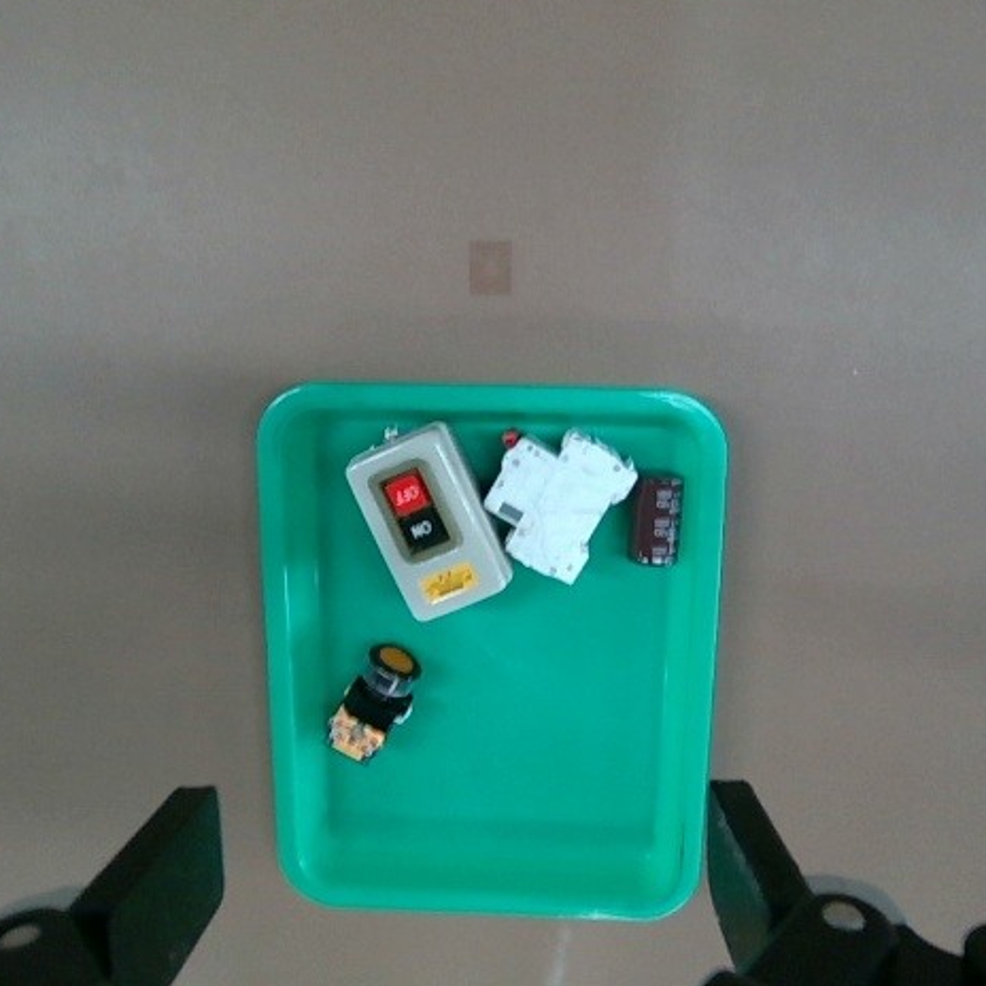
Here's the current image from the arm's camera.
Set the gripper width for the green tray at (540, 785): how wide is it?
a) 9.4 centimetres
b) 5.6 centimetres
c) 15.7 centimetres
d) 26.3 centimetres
d) 26.3 centimetres
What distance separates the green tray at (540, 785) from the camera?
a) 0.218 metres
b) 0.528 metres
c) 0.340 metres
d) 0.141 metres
b) 0.528 metres
